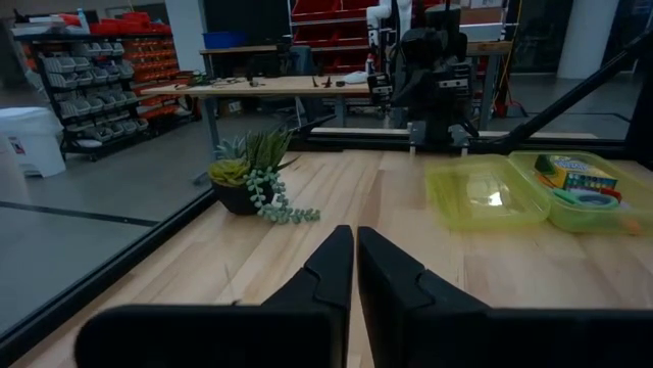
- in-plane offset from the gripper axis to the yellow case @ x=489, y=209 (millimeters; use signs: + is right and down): (226, 140)
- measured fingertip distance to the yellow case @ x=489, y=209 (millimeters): 440
